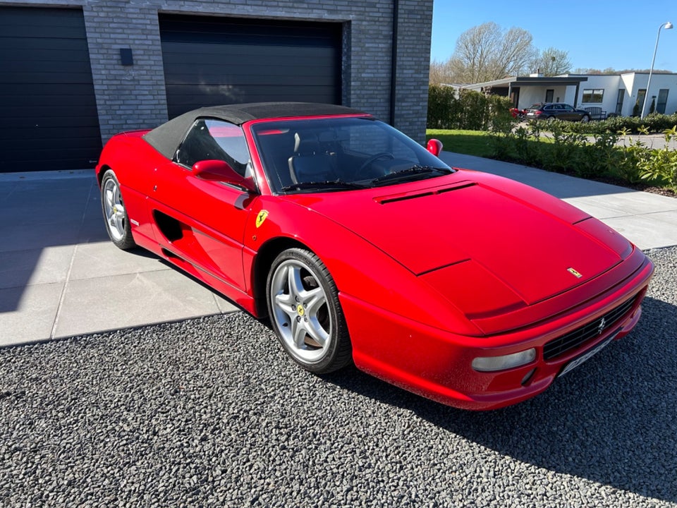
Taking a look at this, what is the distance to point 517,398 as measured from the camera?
2.09 m

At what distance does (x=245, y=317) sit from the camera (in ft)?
11.1

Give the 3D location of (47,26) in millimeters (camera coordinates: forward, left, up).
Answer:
(8062, 4776, 3734)

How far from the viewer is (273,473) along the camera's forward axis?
6.68 ft

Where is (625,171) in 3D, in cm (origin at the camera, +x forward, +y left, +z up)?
(798, -466, 134)

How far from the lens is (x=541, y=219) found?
2781 mm

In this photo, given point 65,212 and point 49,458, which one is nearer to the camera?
point 49,458

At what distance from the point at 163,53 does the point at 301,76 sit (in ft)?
8.41

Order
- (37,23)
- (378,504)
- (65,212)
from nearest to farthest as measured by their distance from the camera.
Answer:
1. (378,504)
2. (65,212)
3. (37,23)

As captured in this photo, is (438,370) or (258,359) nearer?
(438,370)

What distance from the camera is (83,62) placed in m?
8.38

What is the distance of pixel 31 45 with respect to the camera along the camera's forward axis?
8.10 m

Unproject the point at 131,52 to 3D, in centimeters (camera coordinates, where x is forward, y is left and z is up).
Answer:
(834, 351, 342)

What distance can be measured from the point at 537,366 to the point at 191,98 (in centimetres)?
849

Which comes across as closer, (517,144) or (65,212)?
(65,212)

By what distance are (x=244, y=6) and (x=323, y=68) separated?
191 cm

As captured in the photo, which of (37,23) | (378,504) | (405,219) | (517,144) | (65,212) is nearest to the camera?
(378,504)

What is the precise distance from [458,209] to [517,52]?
67.5 m

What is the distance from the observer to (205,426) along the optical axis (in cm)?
230

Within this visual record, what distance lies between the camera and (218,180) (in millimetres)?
3012

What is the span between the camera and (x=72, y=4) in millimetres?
7930

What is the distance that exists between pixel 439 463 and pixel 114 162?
12.4 feet

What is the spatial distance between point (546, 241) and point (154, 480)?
2.15m
